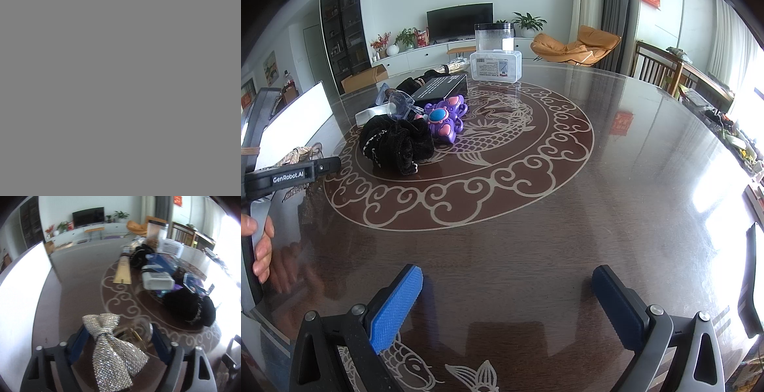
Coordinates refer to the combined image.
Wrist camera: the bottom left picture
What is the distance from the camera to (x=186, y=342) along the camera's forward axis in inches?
3.95

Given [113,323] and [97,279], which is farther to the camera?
[97,279]

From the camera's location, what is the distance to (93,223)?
1.883 metres

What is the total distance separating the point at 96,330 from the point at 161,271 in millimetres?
126

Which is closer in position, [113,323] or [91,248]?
[113,323]

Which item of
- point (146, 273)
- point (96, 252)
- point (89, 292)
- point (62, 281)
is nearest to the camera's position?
point (146, 273)

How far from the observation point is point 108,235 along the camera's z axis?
6.907 feet

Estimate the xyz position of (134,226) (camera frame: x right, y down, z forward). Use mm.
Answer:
(356, -1609, 1515)

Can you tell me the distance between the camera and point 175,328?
116 mm

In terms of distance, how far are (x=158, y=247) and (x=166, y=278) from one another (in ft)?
0.713

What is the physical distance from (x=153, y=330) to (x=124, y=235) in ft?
8.626

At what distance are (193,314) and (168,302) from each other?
0.044m

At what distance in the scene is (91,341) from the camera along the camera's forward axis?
109 millimetres

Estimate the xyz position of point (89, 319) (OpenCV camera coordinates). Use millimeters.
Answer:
(-33, 23, 102)

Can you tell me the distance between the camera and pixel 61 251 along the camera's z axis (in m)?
0.325

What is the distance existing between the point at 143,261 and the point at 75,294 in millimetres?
155

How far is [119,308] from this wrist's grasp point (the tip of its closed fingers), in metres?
0.024

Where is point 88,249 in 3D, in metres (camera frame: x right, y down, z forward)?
(-0.111, -0.192, 0.299)

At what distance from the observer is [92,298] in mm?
153

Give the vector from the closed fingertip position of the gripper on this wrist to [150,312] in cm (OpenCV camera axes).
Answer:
(4.9, -1.6, 0.4)

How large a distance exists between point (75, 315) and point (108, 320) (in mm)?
62

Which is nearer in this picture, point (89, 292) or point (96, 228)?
point (89, 292)

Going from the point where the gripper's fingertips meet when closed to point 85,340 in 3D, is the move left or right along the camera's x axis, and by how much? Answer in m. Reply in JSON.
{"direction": "left", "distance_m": 0.036}

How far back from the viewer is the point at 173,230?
4.968ft

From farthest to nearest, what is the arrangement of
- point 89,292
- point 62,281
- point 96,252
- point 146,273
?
point 96,252 → point 62,281 → point 89,292 → point 146,273

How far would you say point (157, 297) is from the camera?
153mm

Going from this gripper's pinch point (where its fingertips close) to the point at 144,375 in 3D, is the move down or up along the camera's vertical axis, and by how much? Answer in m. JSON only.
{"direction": "down", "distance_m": 0.055}
